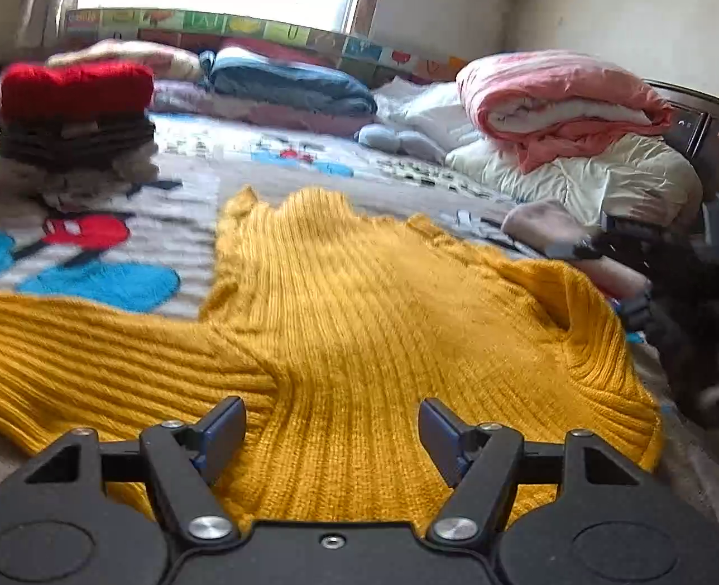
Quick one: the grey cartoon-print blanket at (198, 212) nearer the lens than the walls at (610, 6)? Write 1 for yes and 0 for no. 1
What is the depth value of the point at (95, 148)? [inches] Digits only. 15.2
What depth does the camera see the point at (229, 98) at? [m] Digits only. 1.134
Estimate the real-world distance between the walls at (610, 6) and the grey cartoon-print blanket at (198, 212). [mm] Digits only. 1792
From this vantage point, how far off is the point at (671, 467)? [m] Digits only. 0.206
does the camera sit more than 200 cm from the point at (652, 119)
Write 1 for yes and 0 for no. 0
